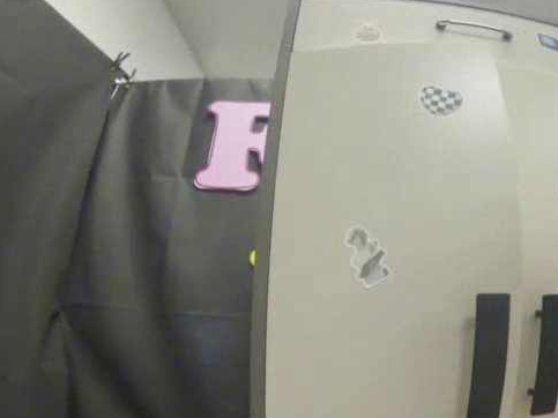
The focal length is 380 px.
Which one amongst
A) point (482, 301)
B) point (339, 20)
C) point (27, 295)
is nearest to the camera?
point (482, 301)

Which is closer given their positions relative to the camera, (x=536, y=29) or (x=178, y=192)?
(x=536, y=29)

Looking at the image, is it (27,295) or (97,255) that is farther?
(97,255)

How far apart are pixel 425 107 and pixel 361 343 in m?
0.32

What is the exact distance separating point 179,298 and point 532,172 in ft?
2.70

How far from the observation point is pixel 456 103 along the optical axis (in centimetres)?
39.2

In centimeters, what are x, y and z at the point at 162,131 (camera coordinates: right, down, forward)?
(-36.3, -27.8, 107.0)

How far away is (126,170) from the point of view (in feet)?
3.32

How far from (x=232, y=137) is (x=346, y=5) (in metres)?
0.63

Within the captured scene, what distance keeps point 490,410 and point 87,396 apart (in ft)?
3.04

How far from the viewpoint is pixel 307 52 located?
1.504 ft

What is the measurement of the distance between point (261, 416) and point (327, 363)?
10.5 cm

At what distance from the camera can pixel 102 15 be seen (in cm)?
141.2

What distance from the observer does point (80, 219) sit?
0.94 metres

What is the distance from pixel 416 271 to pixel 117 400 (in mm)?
854

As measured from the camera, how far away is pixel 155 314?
33.91 inches

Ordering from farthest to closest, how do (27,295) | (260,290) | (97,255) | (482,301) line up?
(97,255), (27,295), (260,290), (482,301)

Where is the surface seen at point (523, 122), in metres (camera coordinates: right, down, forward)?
(0.309, -0.139, 0.386)

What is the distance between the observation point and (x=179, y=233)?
948 millimetres

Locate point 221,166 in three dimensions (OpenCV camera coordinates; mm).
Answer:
(-165, -137, 1024)

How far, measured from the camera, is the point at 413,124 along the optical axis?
0.40m

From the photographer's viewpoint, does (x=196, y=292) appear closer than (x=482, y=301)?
No

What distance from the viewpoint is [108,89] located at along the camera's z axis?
3.639 feet
